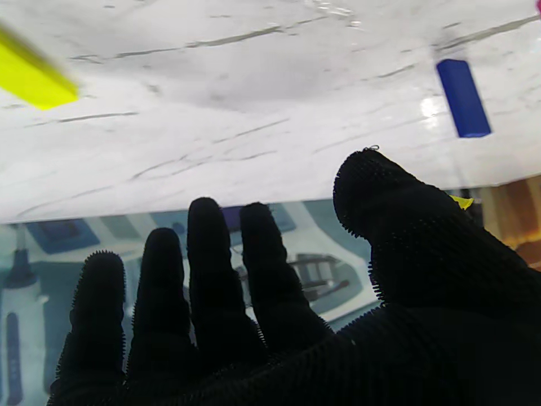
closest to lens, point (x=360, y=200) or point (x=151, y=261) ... point (x=360, y=200)
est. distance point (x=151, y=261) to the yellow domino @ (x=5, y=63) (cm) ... 9
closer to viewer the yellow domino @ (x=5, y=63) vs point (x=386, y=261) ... point (x=386, y=261)
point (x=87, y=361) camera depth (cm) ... 10
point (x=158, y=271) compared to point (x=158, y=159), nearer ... point (x=158, y=271)
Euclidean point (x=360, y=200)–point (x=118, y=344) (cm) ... 10
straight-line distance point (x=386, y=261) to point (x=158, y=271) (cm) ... 8
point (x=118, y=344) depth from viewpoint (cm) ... 11
